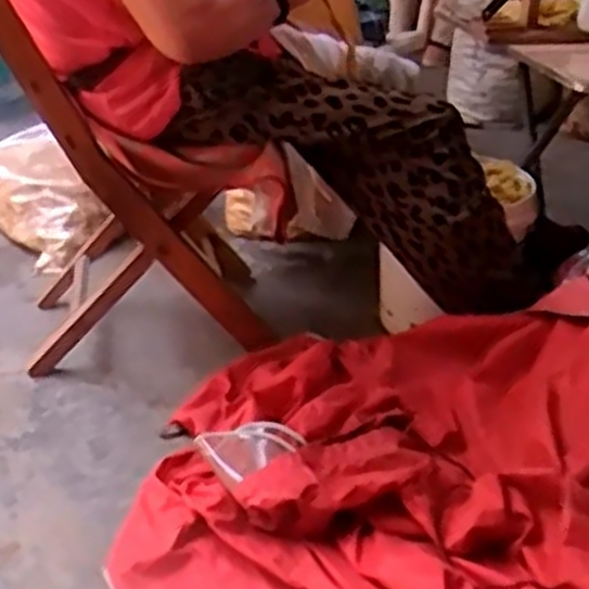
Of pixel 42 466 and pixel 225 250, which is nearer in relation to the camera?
pixel 42 466

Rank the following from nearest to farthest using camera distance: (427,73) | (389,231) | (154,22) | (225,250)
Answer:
(154,22)
(389,231)
(225,250)
(427,73)

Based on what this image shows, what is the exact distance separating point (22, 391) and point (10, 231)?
49.6cm

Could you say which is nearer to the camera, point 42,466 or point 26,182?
point 42,466

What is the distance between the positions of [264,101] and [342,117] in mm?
105

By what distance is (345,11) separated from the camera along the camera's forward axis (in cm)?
156.2

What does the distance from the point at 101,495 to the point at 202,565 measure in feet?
0.589

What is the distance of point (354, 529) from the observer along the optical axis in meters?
1.045

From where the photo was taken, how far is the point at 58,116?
1173 millimetres

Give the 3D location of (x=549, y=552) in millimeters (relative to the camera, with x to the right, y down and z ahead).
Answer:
(282, 284, 985)

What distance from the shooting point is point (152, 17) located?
106.5cm

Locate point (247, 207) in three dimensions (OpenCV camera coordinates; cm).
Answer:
(-9.2, -17.1, 169.7)

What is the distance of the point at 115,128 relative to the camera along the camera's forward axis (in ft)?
3.833

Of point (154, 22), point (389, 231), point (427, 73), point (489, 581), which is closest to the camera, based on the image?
point (489, 581)

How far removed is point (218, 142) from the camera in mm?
1149

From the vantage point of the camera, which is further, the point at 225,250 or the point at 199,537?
the point at 225,250

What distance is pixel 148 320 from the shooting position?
142.3cm

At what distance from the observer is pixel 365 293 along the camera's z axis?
161.5 cm

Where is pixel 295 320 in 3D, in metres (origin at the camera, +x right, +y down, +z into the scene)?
(0.002, 0.044, 1.501)

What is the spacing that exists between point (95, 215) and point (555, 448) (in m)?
0.958

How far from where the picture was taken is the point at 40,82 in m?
1.141

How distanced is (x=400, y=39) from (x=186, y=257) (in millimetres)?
1031

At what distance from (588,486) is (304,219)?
64.6 centimetres
